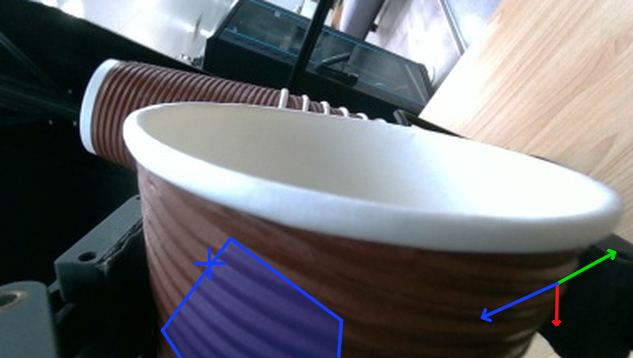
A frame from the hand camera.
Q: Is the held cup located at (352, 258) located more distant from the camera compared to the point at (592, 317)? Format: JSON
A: {"value": false}
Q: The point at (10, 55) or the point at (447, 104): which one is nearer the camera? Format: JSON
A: {"value": "point at (447, 104)"}
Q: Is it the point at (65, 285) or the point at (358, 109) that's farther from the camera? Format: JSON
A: {"value": "point at (358, 109)"}
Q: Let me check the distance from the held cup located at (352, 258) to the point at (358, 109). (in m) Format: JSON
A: {"value_m": 1.540}
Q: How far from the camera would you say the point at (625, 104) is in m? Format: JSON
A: {"value_m": 0.236}
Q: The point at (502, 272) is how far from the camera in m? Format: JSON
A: {"value_m": 0.050}
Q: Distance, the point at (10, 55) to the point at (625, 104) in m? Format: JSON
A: {"value_m": 1.805}
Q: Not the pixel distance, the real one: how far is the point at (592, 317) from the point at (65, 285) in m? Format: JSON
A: {"value_m": 0.096}
